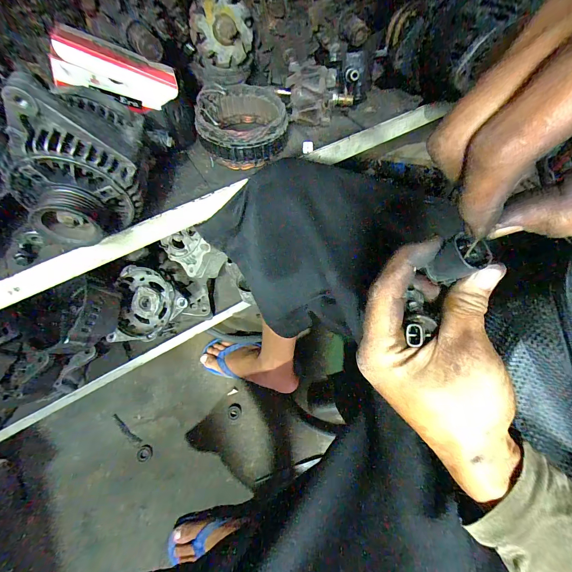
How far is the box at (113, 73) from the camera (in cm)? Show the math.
Edges: (49, 48), (177, 97)
True size ≈ 16.6 cm
Size in pixels = √((177 − 49)² + (97 − 48)²) = 137 px
Focal length ≈ 290 px
Distance from the camera = focal length × true size ÷ size in pixels = 290 × 16.6 ÷ 137 = 35.1 cm
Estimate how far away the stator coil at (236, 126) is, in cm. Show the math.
Edges: (195, 126), (288, 126)
True size ≈ 13.8 cm
Size in pixels = 288 − 195 = 93 px
Distance from the camera = focal length × true size ÷ size in pixels = 290 × 13.8 ÷ 93 = 43.0 cm
